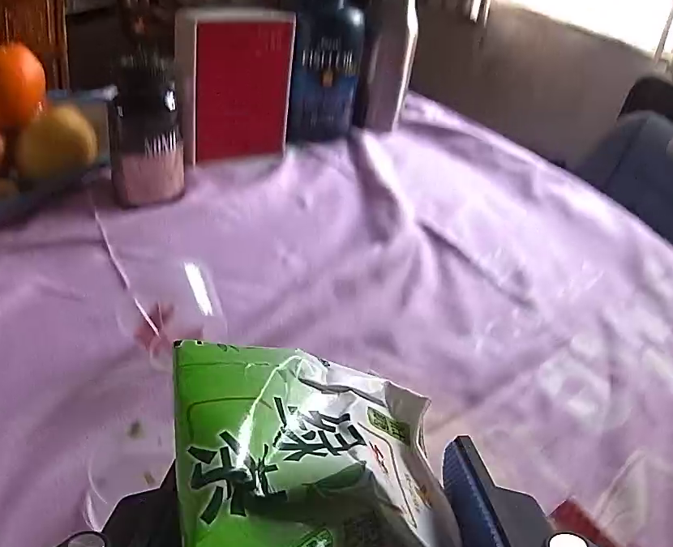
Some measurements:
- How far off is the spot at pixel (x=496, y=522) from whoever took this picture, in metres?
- 0.079 m.
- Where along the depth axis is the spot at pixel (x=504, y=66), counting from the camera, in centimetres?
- 132.9 cm.
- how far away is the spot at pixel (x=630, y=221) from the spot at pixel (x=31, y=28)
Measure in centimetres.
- 121.2 cm.
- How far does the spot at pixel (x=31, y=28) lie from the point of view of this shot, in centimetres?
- 89.6 cm.
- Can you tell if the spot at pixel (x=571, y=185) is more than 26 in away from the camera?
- No.
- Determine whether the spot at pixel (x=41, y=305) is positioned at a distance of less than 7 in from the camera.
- No.
